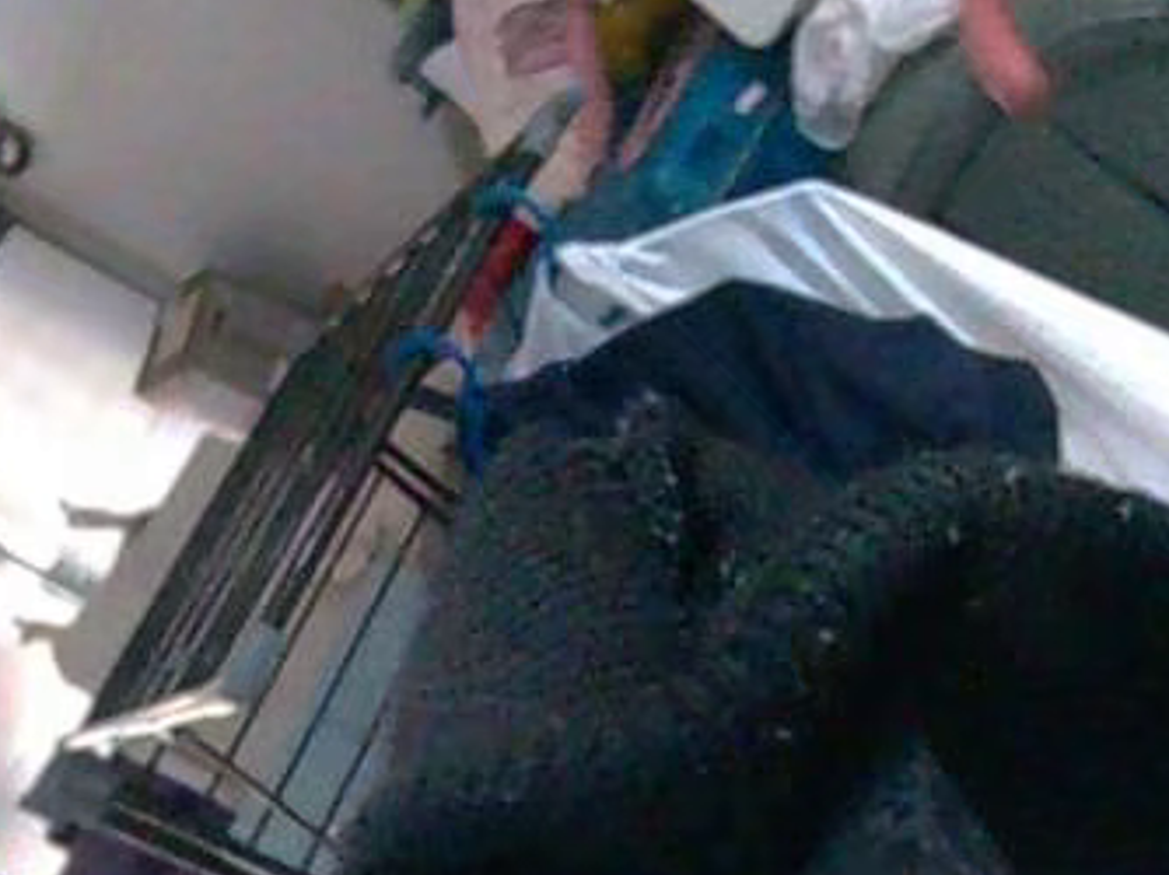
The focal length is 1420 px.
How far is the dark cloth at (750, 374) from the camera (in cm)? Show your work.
Actual span ≈ 30.7 cm
Endpoints: (584, 354), (1053, 413)
Span in pixels = √((1053 − 584)² + (413 − 354)²) = 473 px
Distance from the camera = focal length × actual span / span in pixels = 1420 × 30.7 / 473 = 92.2 cm
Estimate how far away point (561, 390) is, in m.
0.95
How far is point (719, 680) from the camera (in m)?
0.06
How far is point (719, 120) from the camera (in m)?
1.33
